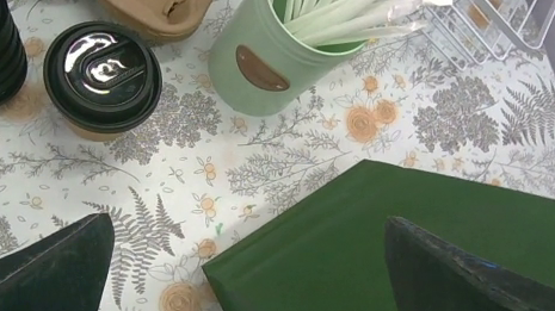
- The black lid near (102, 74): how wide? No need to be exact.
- 9 cm
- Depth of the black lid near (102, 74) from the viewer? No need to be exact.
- 35 cm
